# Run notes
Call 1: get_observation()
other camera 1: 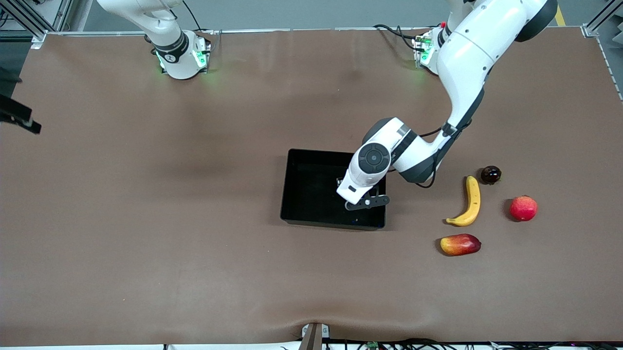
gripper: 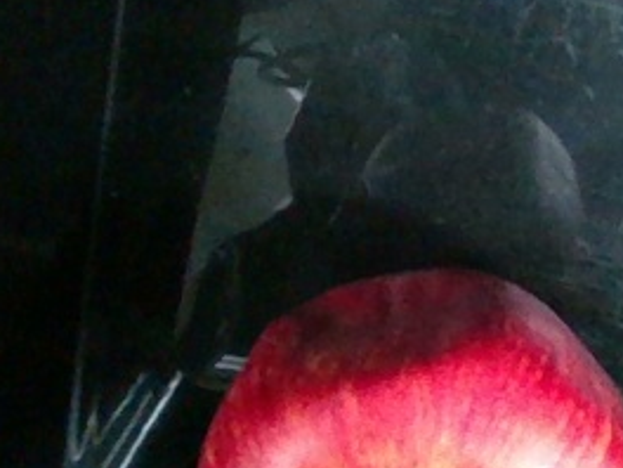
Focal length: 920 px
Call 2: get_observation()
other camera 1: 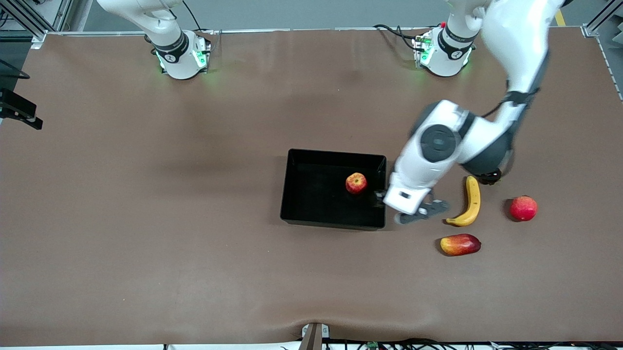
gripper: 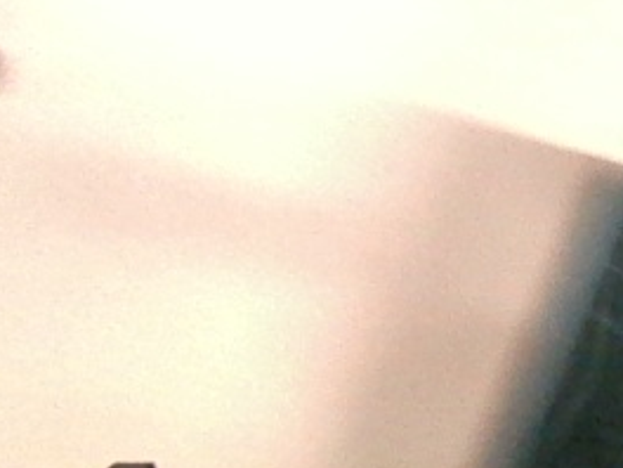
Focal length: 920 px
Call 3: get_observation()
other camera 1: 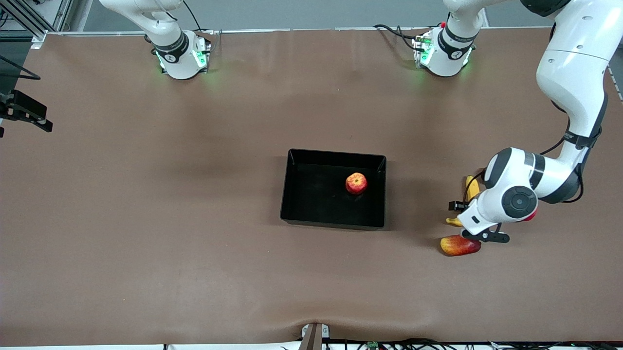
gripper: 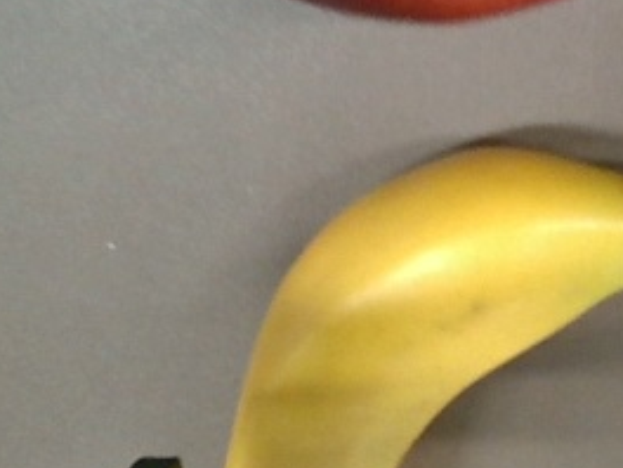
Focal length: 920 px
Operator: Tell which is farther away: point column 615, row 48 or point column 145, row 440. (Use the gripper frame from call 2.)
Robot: point column 145, row 440
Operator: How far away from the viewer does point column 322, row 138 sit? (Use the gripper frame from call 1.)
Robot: 7.3 inches
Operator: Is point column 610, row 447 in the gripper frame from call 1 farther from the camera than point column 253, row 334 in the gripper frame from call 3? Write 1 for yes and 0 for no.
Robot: 0
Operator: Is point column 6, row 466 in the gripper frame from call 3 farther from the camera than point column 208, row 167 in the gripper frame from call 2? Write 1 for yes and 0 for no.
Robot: 0
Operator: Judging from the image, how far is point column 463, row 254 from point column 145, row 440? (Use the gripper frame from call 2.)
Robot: 5.7 inches
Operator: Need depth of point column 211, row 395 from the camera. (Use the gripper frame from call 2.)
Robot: 14.6 inches
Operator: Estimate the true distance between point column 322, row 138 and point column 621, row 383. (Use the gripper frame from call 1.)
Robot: 3.2 inches
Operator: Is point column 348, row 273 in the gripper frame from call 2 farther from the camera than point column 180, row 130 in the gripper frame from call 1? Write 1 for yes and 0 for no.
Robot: 1
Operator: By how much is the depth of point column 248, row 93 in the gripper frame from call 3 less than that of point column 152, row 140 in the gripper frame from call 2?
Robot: 6.7 inches
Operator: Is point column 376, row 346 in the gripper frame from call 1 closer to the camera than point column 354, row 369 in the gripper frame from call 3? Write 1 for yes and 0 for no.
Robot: 1
